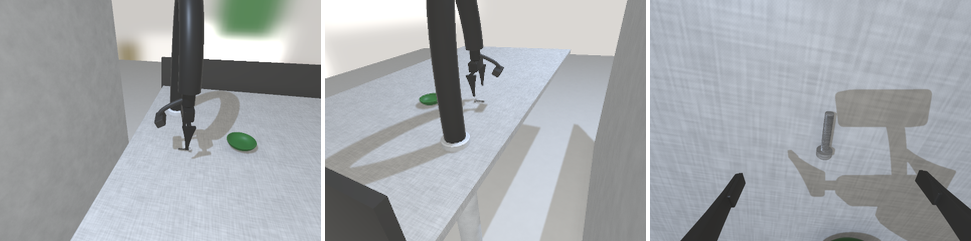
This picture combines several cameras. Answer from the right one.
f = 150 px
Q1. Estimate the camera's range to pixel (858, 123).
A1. 14.0 centimeters from the camera.

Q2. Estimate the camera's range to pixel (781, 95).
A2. 12.9 centimeters from the camera.

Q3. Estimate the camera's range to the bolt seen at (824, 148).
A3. 14.1 centimeters from the camera.

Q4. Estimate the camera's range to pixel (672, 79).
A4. 12.6 centimeters from the camera.

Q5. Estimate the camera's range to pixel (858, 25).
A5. 10.5 centimeters from the camera.

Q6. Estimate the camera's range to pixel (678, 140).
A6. 15.5 centimeters from the camera.

